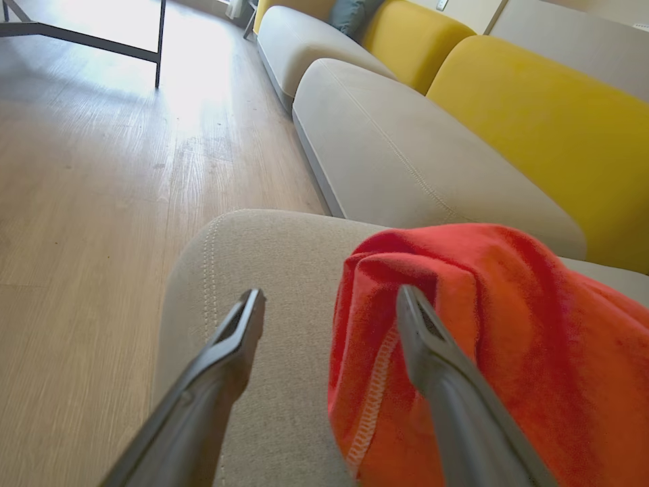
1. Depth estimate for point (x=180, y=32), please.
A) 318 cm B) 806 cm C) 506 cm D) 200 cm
D) 200 cm
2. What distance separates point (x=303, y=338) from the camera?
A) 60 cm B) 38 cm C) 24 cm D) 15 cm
C) 24 cm
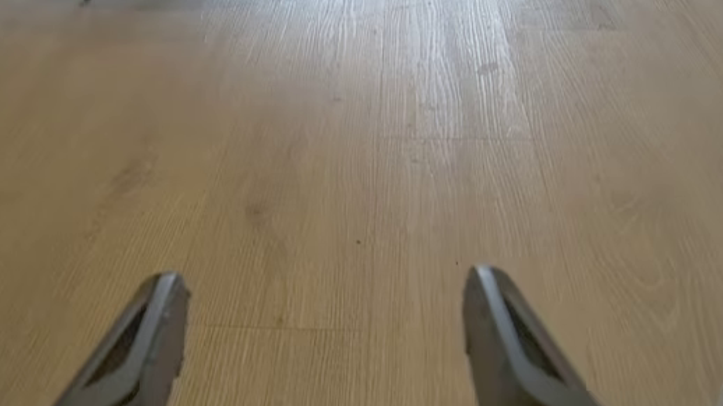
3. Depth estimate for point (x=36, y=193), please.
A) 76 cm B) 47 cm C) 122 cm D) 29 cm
A) 76 cm
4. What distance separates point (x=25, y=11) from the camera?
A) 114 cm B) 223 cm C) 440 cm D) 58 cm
A) 114 cm
